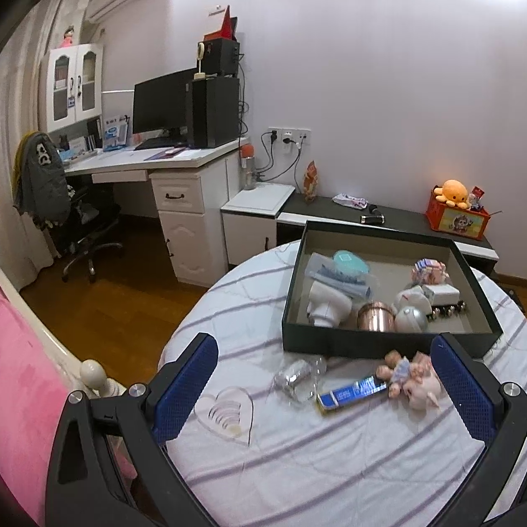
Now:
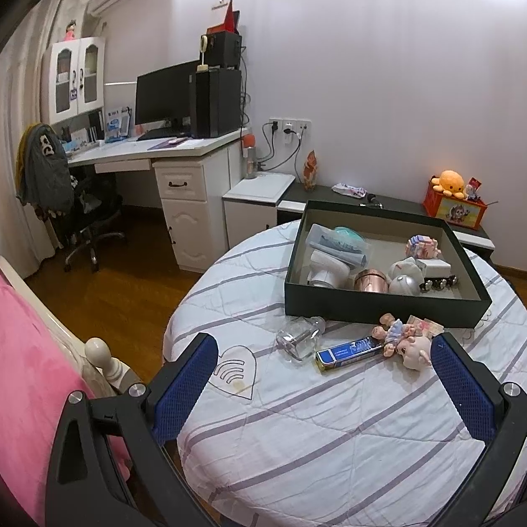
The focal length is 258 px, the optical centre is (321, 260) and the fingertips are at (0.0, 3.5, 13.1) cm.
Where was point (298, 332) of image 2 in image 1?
[296, 373]
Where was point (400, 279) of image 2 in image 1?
[407, 312]
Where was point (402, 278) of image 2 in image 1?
[409, 311]
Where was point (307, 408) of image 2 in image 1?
[308, 454]
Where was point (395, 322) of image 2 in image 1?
[402, 361]
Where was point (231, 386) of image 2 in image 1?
[227, 431]
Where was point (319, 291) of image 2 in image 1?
[319, 329]
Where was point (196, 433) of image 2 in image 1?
[192, 477]
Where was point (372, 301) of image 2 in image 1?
[377, 338]
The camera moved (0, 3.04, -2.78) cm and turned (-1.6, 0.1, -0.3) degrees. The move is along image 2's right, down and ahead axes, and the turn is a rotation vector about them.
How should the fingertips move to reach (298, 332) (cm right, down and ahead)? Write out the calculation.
In image 1: (296, 373)
Lens distortion: too large to triangulate
Estimated depth ≈ 30.0 cm
Right of the camera ≈ -2.8 cm
Down from the camera ≈ 8.6 cm
Offset = (right, down, depth) - fingertips = (-2.8, 8.6, 30.0) - (0.0, 3.5, 13.1) = (-2.8, 5.1, 16.9) cm
Would the fingertips close on that exact spot? no
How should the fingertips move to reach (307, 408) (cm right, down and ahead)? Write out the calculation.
In image 1: (308, 454)
Lens distortion: too large to triangulate
Estimated depth ≈ 22.4 cm
Right of the camera ≈ -1.4 cm
Down from the camera ≈ 14.6 cm
Offset = (right, down, depth) - fingertips = (-1.4, 14.6, 22.4) - (0.0, 3.5, 13.1) = (-1.4, 11.1, 9.3) cm
Would the fingertips close on that exact spot? no
